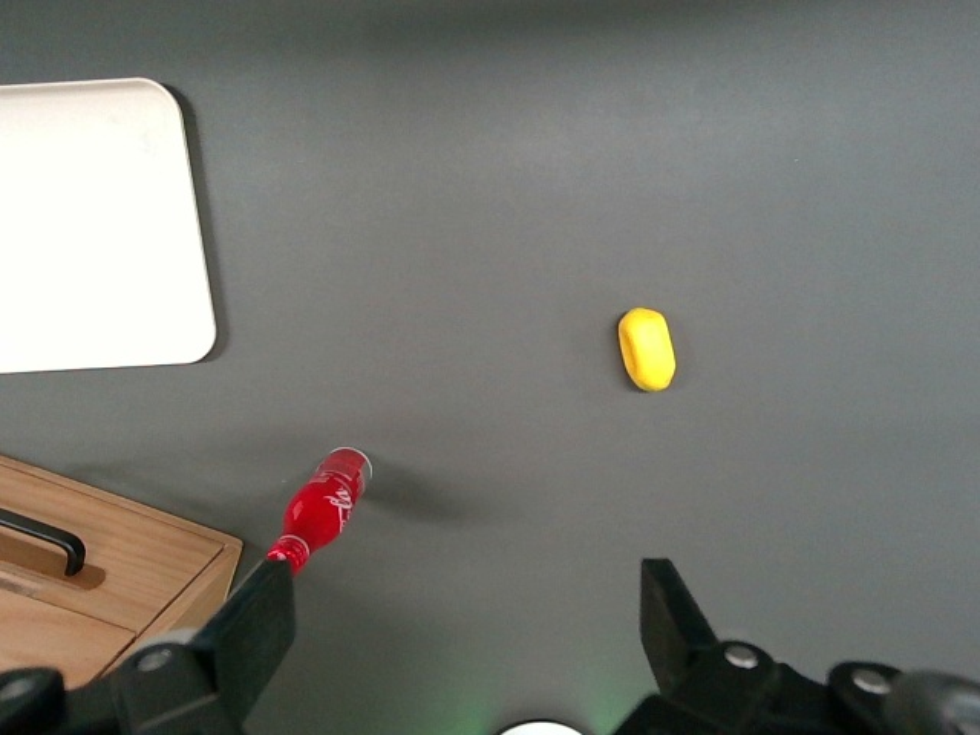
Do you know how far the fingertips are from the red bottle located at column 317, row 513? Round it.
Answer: 0.37m
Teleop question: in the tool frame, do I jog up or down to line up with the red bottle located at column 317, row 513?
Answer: down
